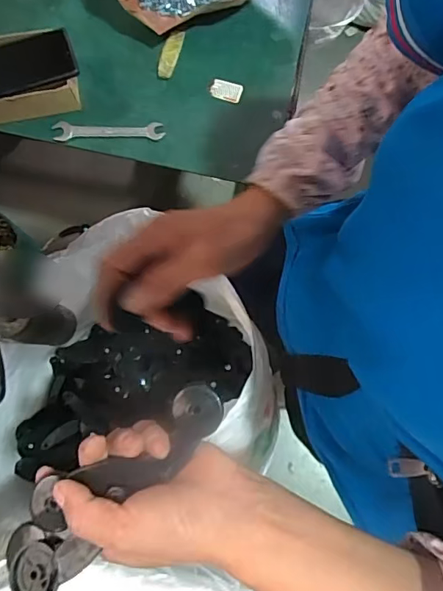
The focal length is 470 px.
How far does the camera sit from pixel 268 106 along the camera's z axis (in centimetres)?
59.5

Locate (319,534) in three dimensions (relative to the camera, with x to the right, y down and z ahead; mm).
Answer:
(62, 140, 318)

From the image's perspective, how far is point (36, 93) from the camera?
1.683 feet

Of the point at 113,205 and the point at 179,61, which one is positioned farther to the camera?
the point at 113,205

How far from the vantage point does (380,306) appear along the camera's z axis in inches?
11.63

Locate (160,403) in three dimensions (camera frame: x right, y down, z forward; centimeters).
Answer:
(-8.6, 14.5, 72.4)

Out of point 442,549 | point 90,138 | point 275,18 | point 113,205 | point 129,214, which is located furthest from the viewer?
point 113,205

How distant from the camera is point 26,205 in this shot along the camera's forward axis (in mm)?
1177

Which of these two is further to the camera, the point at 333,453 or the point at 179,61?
the point at 179,61

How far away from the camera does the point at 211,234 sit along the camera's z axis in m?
0.30

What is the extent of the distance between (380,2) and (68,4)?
3.988 feet

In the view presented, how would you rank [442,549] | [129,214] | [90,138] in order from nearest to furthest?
[442,549] → [129,214] → [90,138]

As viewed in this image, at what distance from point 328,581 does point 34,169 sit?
114.3cm

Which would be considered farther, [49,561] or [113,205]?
[113,205]

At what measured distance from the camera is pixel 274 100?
0.60 metres

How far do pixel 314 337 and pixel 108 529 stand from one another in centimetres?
21.2

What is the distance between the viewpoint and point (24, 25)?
1.894 feet

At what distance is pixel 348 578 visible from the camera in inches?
11.87

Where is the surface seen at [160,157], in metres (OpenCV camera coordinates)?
(-0.076, -0.177, 0.567)

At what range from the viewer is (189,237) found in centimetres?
30.5

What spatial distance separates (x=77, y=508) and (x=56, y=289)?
1.070 feet

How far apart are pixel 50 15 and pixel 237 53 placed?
10.17 inches

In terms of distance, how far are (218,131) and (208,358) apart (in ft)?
1.16
